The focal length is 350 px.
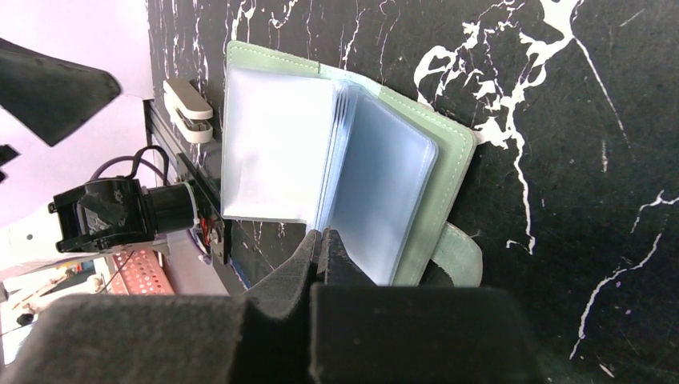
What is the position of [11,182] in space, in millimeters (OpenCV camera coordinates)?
(-560, -23, 586)

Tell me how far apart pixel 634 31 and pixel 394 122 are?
0.09m

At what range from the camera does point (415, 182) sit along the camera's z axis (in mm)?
155

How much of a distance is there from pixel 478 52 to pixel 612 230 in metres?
0.08

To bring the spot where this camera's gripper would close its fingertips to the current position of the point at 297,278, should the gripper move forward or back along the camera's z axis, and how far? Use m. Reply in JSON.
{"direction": "back", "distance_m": 0.061}

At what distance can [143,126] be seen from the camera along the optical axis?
0.68m

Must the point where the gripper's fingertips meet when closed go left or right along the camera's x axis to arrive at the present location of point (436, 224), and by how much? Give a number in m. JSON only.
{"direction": "right", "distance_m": 0.050}

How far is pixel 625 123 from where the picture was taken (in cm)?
9.9

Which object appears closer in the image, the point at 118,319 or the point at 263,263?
the point at 118,319

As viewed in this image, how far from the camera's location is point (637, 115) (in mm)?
97

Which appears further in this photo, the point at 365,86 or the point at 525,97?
the point at 365,86

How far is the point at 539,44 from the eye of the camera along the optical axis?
0.371ft

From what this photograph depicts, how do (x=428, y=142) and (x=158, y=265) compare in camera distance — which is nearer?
(x=428, y=142)

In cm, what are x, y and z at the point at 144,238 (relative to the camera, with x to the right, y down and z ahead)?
(-23.1, 5.1, 40.7)

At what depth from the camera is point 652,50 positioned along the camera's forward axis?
0.09m

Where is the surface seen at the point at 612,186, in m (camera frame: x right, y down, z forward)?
(0.083, -0.003, 0.104)

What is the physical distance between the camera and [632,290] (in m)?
0.10

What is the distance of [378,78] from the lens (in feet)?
0.57

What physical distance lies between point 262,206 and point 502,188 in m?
0.13

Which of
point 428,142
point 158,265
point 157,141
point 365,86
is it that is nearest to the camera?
point 428,142

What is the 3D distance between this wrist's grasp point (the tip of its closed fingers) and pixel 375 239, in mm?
43

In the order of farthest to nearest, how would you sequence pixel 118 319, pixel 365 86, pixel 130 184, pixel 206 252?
pixel 206 252
pixel 130 184
pixel 365 86
pixel 118 319

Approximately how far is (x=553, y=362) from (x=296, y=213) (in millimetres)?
140

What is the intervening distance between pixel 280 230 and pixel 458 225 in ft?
0.57

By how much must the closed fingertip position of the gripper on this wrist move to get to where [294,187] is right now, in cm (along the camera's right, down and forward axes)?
(-1.8, -2.2, 4.6)

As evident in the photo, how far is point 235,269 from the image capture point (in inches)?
16.20
